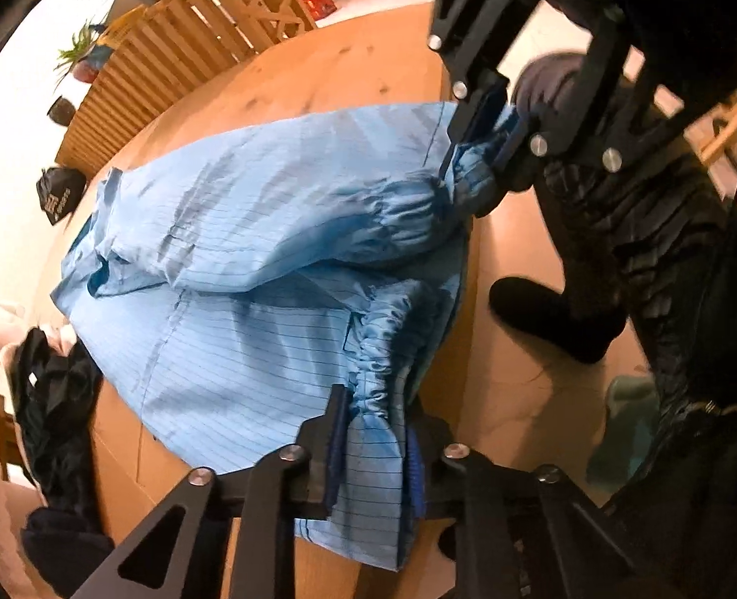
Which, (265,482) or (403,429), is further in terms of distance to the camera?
(403,429)

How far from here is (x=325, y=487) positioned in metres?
0.066

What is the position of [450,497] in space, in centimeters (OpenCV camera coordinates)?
(2.0, 4.8, 6.0)

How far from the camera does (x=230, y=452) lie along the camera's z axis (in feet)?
0.443

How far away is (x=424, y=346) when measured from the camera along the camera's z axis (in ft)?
0.365

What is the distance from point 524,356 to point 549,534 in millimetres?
676

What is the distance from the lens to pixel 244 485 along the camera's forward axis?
0.065m

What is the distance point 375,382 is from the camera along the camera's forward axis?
4.02 inches

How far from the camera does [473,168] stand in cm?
10.0

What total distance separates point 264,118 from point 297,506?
0.346 m

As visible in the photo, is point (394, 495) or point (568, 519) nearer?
point (568, 519)

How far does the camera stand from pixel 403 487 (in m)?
0.088

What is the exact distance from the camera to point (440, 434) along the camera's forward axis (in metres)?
0.086

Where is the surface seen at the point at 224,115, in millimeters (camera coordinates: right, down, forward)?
(-206, -263, 335)

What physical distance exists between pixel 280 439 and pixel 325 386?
0.118 ft
